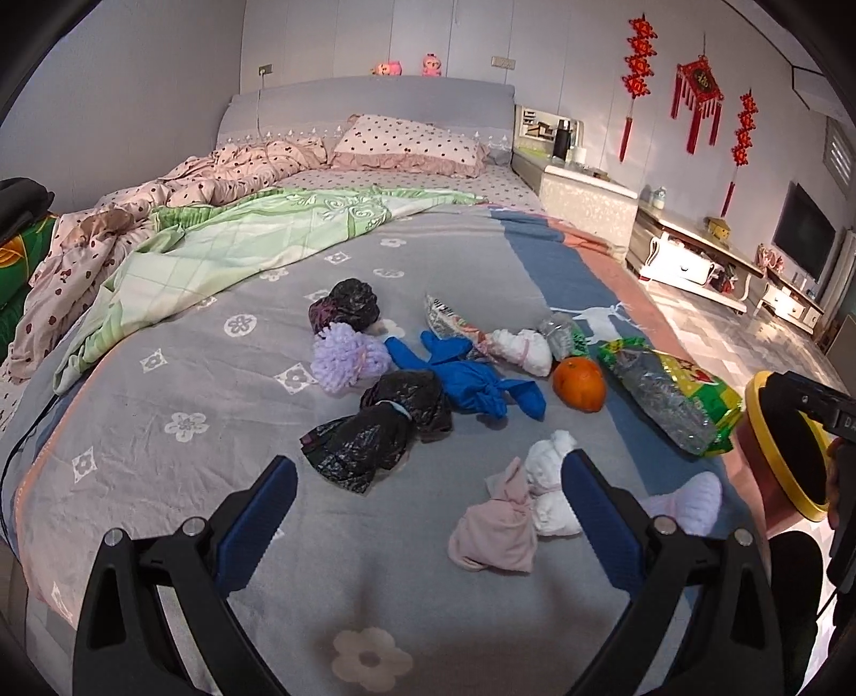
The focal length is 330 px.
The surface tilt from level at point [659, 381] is 90°.
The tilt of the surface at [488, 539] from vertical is 38°.
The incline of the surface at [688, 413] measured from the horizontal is 88°.
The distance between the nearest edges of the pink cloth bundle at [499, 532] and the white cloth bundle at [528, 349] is 13.3 cm.
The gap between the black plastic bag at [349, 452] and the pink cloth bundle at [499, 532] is 5.0 cm.
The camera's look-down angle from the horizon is 39°.
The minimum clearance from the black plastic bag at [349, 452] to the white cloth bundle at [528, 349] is 9.3 cm.
